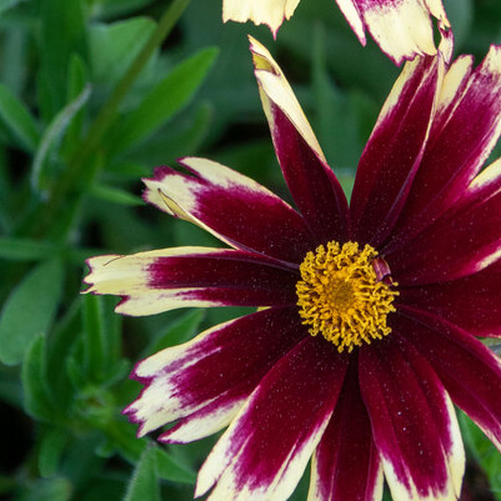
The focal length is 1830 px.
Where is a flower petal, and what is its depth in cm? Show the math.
Pixel: (189, 280)
Opposite edges: (86, 280), (294, 280)
Size in pixels = 294 − 86 = 208 px
Real size ≈ 2.1 cm
Distance = focal length × real size / size in pixels = 1830 × 2.1 / 208 = 18.5 cm
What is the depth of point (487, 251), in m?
0.190
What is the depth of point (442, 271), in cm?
19.4
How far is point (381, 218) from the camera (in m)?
0.200
